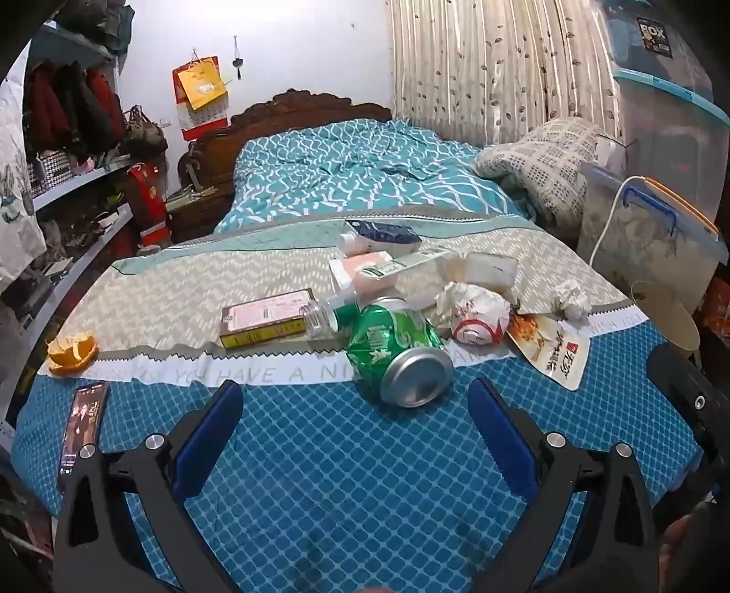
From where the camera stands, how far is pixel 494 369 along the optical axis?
10.10 inches

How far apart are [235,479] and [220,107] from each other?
7.641ft

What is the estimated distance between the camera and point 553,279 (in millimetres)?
387

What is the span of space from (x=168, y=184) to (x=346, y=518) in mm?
2395

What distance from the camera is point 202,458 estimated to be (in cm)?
7.0

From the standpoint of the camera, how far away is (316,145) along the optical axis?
5.425 feet

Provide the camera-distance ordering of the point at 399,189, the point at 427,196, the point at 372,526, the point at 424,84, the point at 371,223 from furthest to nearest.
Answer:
the point at 424,84
the point at 399,189
the point at 427,196
the point at 371,223
the point at 372,526

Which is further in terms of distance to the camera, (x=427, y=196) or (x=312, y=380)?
(x=427, y=196)

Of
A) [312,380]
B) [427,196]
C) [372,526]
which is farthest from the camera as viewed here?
[427,196]

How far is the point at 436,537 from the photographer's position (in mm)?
142

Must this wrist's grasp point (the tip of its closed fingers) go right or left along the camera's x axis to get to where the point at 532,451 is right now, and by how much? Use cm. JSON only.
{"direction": "right", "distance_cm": 5.1}

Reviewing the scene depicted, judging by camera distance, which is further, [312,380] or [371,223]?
[371,223]

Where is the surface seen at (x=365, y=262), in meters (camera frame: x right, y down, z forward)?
(0.011, -0.062, 0.379)

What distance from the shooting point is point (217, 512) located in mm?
160

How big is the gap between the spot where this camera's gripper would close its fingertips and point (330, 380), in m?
0.14

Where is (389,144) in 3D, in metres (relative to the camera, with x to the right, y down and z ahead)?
(0.212, -1.083, 1.632)

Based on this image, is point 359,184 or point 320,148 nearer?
point 359,184

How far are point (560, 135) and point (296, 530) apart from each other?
44.51 inches

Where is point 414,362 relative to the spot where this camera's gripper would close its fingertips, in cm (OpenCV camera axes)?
(4.4, 0.8, 8.0)

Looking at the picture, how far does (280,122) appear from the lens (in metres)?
1.74

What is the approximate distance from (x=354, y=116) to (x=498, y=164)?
1726 mm

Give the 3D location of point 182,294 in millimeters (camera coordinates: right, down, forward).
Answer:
(-305, -23, 420)

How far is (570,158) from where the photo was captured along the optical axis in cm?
54.9

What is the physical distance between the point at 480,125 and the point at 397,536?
6.226ft

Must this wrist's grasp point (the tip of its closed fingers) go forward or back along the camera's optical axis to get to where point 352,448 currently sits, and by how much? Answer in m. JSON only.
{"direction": "forward", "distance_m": 0.079}

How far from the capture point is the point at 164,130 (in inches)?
56.10

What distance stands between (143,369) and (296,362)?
21.3 centimetres
